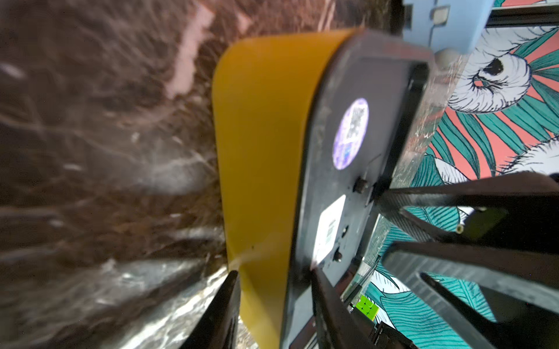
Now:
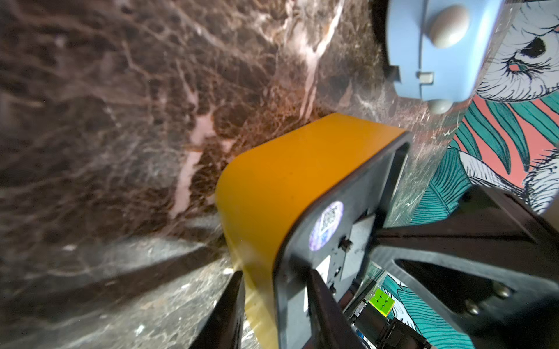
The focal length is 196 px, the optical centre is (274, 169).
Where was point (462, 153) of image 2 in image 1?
[437, 159]
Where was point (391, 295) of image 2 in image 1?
[374, 302]
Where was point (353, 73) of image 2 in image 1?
[366, 10]
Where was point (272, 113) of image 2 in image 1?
[293, 9]
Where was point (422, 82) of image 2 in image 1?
[435, 23]
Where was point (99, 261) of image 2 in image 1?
[59, 120]
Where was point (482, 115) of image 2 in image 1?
[454, 124]
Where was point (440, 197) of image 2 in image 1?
hidden
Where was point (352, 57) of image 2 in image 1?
out of view
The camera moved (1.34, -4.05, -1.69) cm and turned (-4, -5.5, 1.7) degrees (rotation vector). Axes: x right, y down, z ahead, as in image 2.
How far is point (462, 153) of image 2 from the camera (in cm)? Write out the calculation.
Same point in image 1: (437, 159)
Lens distortion: small
With the camera's turn undone = (437, 159) rotated by (4, 5.5, -1.7) degrees = (472, 138)
Disparity in y = 138 - 153 = -15 px
Pixels from centre = 138 - 169 = -31 px
Depth = (focal length * move down - pixels from centre * move ahead) / disparity = (196 * (-4.05) - (-31) * (-1.69)) / (-15) = (-793.8 - 52.39) / (-15) = -846.19 / (-15) = 56.4 cm
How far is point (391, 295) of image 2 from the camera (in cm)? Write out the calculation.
Same point in image 1: (374, 302)
Lens distortion: small, but non-square pixels can throw off triangulation
Estimated depth ≈ 71.9 cm
